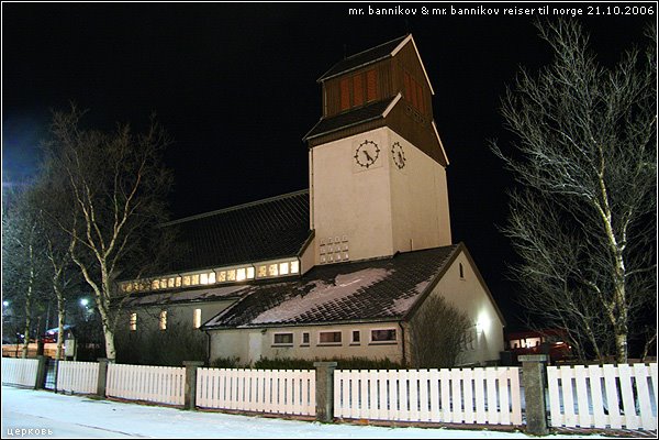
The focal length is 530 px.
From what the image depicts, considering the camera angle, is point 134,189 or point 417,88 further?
point 417,88

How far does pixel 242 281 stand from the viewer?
105 ft

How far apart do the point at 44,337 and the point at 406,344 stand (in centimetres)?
4136

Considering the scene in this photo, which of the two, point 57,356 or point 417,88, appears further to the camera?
point 417,88

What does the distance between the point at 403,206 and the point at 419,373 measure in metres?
18.4

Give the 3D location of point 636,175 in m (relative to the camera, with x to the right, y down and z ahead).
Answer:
(7.51, -1.09, 12.85)

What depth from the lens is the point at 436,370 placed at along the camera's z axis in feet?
39.4

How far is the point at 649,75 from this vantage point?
12.9 m

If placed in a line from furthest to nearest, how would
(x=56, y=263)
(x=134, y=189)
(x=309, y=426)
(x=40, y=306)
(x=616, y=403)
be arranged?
(x=40, y=306), (x=56, y=263), (x=134, y=189), (x=309, y=426), (x=616, y=403)

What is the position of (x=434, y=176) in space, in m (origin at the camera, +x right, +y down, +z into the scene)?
(6.85, -2.84, 34.34)

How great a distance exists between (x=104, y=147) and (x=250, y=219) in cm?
1365

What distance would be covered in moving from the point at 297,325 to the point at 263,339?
2.39m

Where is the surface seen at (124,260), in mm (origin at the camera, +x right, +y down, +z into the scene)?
(-15371, 3008, 39438)

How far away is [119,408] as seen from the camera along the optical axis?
1572cm

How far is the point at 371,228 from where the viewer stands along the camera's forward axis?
2919 cm

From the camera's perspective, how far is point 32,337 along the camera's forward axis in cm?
5609

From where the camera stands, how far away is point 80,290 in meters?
38.3

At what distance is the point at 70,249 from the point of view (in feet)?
78.6

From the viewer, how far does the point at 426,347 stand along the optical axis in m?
21.1

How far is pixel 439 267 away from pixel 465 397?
12763 millimetres

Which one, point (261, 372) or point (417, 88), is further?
point (417, 88)

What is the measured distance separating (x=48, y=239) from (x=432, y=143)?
23.3 m

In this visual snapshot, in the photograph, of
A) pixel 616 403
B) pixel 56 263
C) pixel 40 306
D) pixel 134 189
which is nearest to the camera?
pixel 616 403
